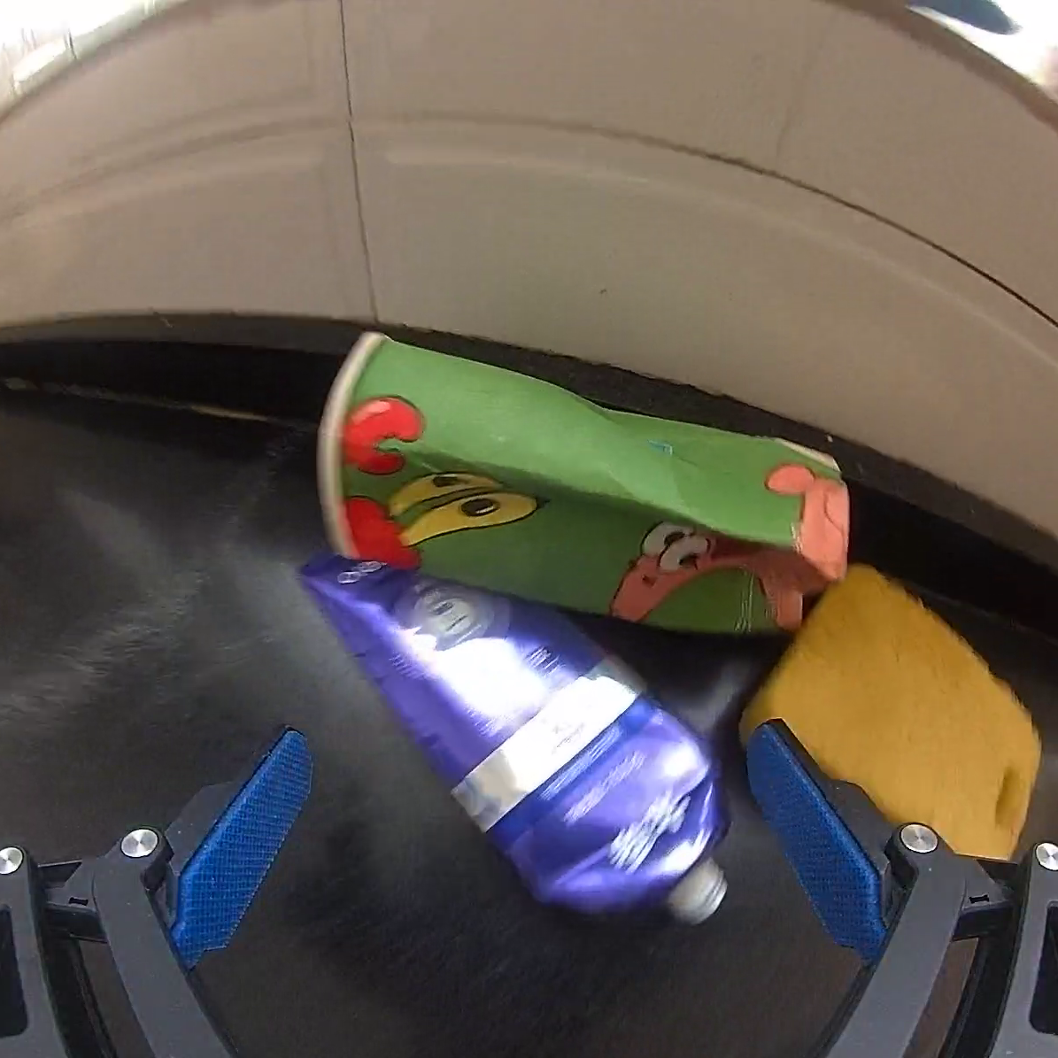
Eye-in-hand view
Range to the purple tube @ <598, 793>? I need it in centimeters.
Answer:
roughly 12.1 centimeters
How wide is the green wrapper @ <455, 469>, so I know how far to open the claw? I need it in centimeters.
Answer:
roughly 5.4 centimeters
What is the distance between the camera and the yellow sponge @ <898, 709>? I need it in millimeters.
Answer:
roughly 122 millimeters
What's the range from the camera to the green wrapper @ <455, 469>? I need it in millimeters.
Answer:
roughly 124 millimeters
